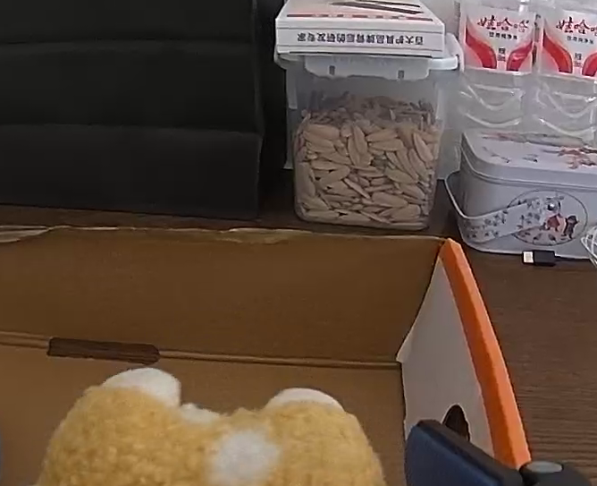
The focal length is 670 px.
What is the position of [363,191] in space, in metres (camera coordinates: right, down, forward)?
(0.044, -0.034, 0.447)

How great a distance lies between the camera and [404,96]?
41.6 cm

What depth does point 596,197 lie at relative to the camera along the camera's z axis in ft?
1.35

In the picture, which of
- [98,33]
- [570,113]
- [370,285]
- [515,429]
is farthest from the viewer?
[570,113]

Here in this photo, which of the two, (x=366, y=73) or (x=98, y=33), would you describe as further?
(x=98, y=33)

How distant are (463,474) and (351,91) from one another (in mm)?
335

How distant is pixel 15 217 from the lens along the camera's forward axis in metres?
0.47

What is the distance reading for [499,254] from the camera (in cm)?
42.7

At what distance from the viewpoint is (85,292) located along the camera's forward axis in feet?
1.00

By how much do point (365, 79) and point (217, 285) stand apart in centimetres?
18.3

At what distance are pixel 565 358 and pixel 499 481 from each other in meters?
0.25

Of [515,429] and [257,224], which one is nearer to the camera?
[515,429]

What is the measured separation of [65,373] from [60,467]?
0.442ft

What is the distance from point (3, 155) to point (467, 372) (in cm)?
40.4

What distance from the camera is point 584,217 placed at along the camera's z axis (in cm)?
41.6

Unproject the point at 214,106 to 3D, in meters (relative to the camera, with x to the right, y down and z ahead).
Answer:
(-0.055, -0.092, 0.440)

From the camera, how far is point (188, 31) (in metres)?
0.42

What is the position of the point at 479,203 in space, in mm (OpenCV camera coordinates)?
(118, -26, 423)

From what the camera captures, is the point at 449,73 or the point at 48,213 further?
the point at 48,213

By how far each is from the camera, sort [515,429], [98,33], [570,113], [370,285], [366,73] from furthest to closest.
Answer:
[570,113] > [98,33] > [366,73] > [370,285] > [515,429]

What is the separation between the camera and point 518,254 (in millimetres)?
426

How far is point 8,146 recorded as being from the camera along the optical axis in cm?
47.6

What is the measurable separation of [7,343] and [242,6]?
9.86 inches
